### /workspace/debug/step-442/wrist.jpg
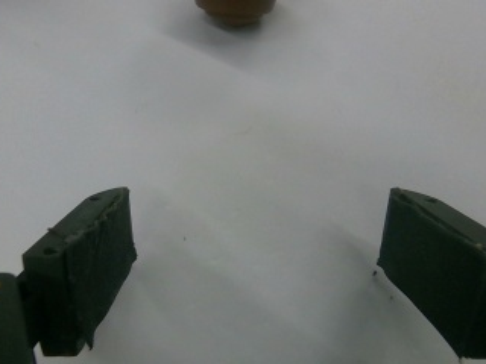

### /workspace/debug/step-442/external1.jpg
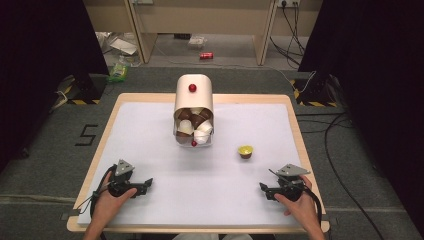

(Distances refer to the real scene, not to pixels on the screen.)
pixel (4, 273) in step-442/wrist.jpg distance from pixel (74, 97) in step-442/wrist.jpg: 102 mm.
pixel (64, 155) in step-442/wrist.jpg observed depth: 129 mm.
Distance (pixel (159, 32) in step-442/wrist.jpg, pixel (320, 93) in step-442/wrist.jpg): 84 mm.
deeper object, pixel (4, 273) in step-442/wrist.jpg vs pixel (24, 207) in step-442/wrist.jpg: Pixel (24, 207) in step-442/wrist.jpg.
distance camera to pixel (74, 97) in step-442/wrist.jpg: 142 mm.
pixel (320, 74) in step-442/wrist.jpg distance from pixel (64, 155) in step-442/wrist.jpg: 118 mm.
